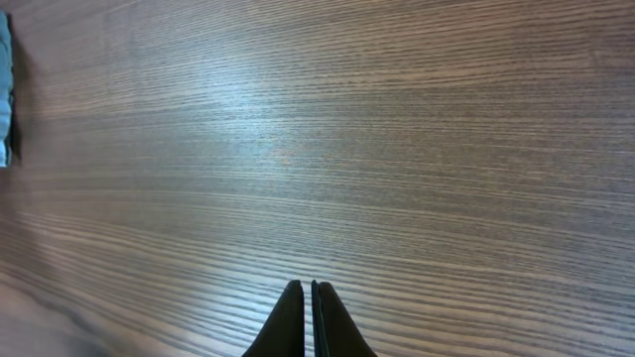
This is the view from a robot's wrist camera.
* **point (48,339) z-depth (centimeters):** 41.2
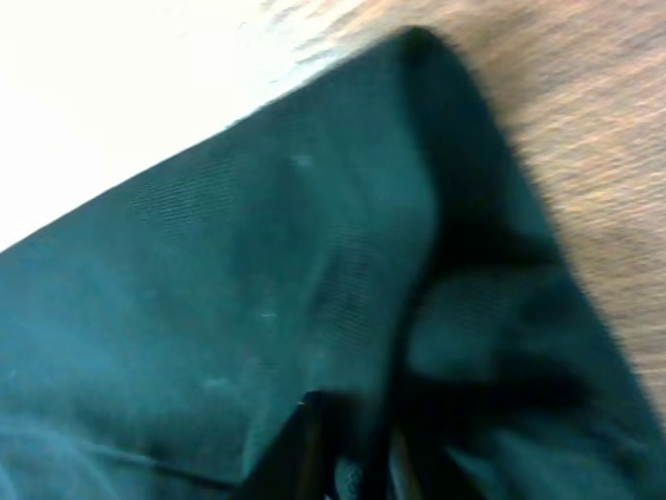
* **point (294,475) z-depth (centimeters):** 6.1
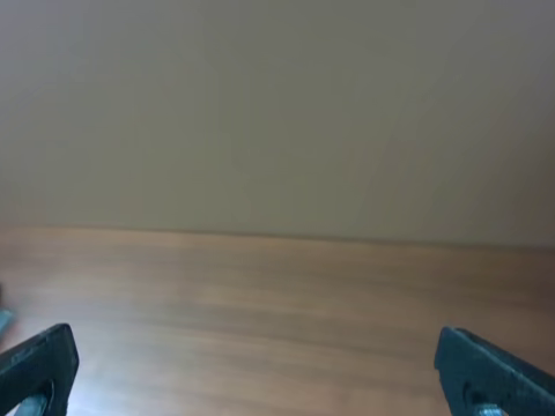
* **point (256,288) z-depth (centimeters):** 62.9
